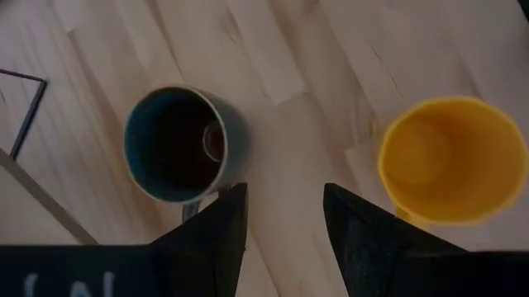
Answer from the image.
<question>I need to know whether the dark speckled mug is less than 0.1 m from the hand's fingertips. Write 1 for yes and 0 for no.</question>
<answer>0</answer>
